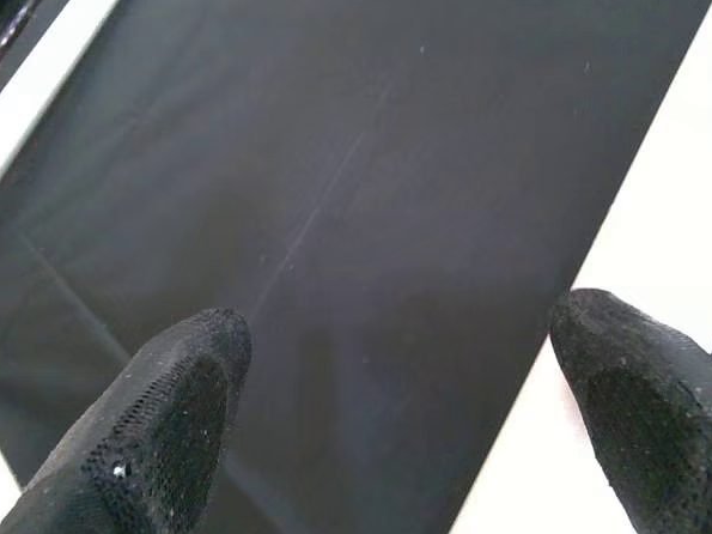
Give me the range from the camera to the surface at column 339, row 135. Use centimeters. 20.7
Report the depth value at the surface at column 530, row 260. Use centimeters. 13.9
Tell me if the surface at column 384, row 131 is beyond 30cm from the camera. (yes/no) No.
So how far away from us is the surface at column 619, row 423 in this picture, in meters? 0.075
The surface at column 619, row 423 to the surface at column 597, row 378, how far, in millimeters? 8
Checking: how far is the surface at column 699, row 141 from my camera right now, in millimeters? 120
